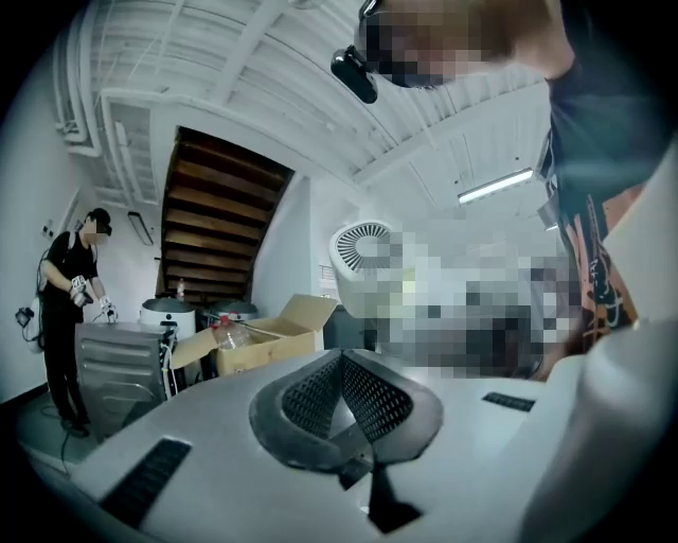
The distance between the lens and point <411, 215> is 2.93 m.
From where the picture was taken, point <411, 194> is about 2.32 m away.
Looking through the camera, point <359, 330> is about 1.69 m away.
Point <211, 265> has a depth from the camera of 1.86 m.
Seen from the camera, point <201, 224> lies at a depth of 1.47 m.
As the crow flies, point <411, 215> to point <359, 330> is 2.46 m.
